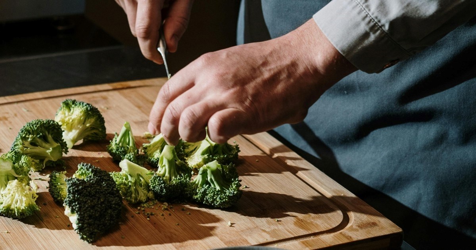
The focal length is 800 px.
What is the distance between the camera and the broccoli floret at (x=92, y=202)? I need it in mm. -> 611
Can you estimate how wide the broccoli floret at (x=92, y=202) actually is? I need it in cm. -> 4.5
